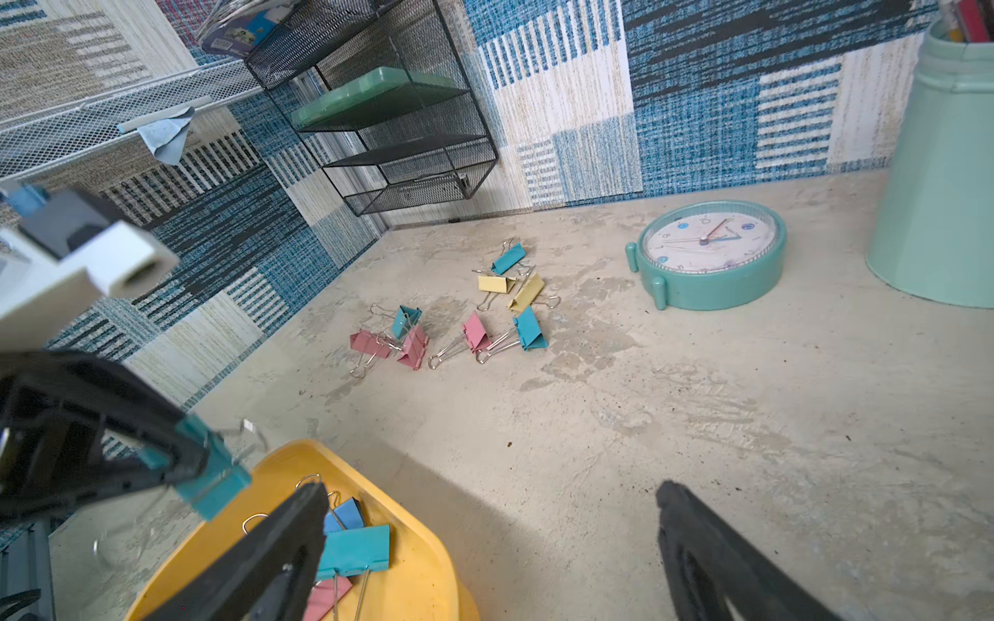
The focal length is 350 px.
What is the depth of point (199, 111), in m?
0.555
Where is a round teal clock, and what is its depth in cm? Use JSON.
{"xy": [705, 255], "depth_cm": 33.4}
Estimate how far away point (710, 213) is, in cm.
38.2
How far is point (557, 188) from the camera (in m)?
0.624
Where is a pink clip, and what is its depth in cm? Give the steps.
Position in the image: (415, 341)
Edge pixels: (408, 365), (421, 327)
Apparent size = √((421 − 408)² + (365 − 327)²) = 40 px
True size ≈ 4.9 cm
Distance = focal length × true size / apparent size = 350 × 4.9 / 40 = 42.9 cm
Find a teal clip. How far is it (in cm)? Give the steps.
Position in the image: (515, 253)
Edge pixels: (493, 271), (523, 248)
Apparent size = √((523 − 493)² + (271 − 248)²) = 38 px
True size ≈ 5.6 cm
Distance = focal length × true size / apparent size = 350 × 5.6 / 38 = 51.6 cm
